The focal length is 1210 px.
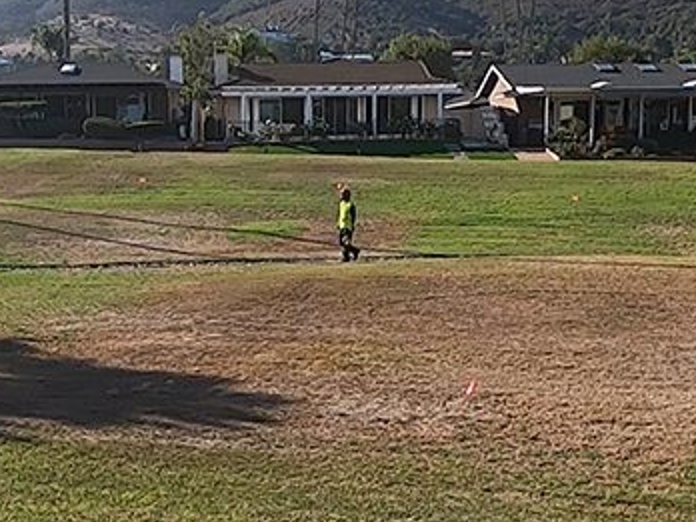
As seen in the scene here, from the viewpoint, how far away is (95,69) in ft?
201

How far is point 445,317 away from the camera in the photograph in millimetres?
15892

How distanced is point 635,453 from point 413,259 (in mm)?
14159

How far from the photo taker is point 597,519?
7.78 meters

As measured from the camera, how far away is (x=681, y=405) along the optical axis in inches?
441

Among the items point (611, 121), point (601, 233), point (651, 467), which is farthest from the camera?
point (611, 121)

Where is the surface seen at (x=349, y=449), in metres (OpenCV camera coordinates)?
(0.00, 1.42, 9.33)

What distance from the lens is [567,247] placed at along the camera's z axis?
26372 millimetres

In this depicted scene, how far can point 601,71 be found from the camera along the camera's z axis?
182 ft

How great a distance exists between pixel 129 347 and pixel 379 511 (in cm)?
681

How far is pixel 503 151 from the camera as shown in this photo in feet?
161

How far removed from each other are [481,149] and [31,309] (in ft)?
115

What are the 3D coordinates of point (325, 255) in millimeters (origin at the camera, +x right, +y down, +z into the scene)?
(-492, -132, 25045)

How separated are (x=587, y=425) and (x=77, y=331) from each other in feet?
23.6

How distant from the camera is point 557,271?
65.4 feet

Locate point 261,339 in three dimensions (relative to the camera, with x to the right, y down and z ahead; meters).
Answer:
(-1.04, 0.92, 14.33)

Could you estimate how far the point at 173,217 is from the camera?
30.2 metres

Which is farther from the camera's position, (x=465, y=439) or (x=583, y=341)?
(x=583, y=341)

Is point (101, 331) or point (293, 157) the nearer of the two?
point (101, 331)

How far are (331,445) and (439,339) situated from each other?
514cm

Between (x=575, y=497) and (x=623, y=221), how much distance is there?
2225 cm

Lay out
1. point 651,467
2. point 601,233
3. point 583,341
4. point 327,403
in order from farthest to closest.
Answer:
point 601,233 > point 583,341 > point 327,403 > point 651,467

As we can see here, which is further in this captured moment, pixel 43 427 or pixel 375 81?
pixel 375 81
